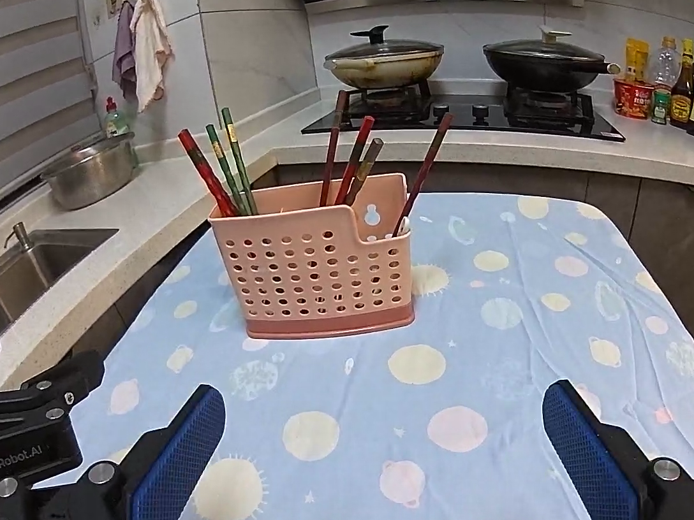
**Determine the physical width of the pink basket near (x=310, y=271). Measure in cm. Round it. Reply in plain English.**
18 cm

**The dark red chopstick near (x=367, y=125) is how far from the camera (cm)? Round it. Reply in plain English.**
Its depth is about 29 cm.

